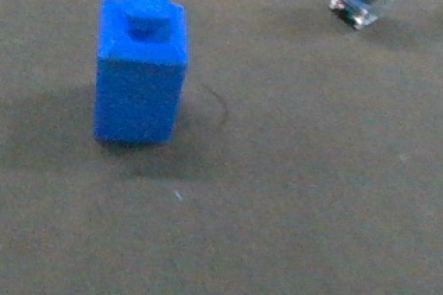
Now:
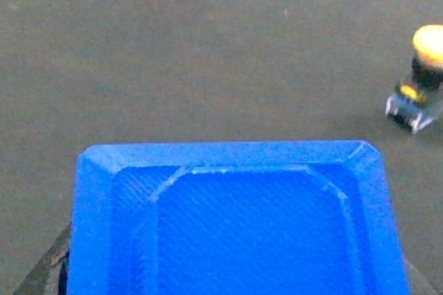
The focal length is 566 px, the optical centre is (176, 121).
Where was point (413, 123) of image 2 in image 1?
[357, 19]
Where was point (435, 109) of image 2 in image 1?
[381, 5]
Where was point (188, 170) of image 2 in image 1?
moved
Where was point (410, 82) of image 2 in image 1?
out of view
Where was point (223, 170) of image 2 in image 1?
moved
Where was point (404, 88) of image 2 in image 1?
out of view
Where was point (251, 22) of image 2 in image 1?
out of view
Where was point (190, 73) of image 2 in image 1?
out of view
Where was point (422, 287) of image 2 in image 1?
on the gripper
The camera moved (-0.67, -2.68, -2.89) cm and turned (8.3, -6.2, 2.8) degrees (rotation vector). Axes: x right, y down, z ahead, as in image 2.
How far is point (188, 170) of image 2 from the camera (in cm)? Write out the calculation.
Match in image 1: it moved, so can't triangulate
Depth: about 7.1 cm
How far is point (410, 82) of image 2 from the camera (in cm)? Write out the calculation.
Match in image 1: out of view, so can't triangulate
Depth: about 43.9 cm
